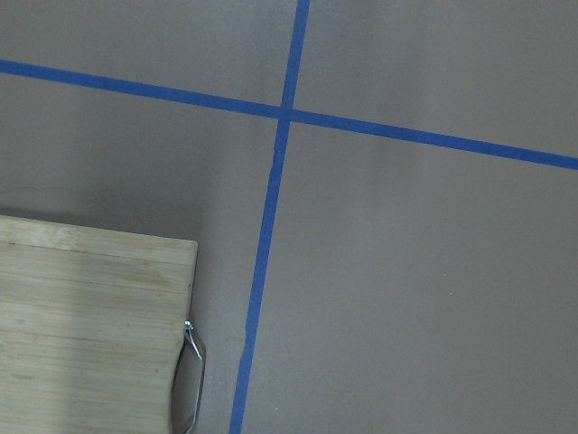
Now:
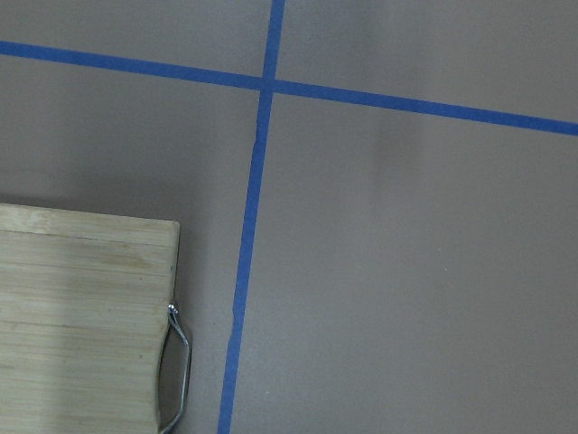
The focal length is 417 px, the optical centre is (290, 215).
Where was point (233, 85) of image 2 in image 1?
[253, 113]
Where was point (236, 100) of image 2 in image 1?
[255, 128]
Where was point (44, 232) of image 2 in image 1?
[69, 248]
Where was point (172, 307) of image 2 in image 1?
[188, 324]
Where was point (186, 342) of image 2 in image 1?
[200, 357]
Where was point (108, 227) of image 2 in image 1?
[131, 245]
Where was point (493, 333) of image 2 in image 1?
[494, 356]
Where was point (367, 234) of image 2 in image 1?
[375, 258]
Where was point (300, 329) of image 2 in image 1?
[309, 347]
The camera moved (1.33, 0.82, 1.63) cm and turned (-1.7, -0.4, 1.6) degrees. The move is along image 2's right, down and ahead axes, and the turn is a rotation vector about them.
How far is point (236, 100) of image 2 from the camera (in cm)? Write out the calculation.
Same point in image 1: (255, 128)
Lens distortion: small
Corrected for the turn = (255, 128) rotated by (1.7, 0.4, -1.6) degrees = (255, 116)
Shift in x = 255 - 236 = 19 px
Pixels from centre = 255 - 290 = -35 px
Depth = (focal length * move right - pixels from centre * move ahead) / shift = (417 * 1.33 - (-35) * 1.63) / 19 = (554.61 - (-57.05)) / 19 = 611.66 / 19 = 32.2 cm
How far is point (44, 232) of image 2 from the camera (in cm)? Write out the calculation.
Same point in image 1: (69, 248)
Lens distortion: small
Corrected for the turn = (69, 248) rotated by (1.7, 0.4, -1.6) degrees = (74, 242)
Shift in x = 74 - 44 = 30 px
Pixels from centre = 74 - 290 = -216 px
Depth = (focal length * move right - pixels from centre * move ahead) / shift = (417 * 1.33 - (-216) * 1.63) / 30 = (554.61 - (-352.08)) / 30 = 906.69 / 30 = 30.2 cm
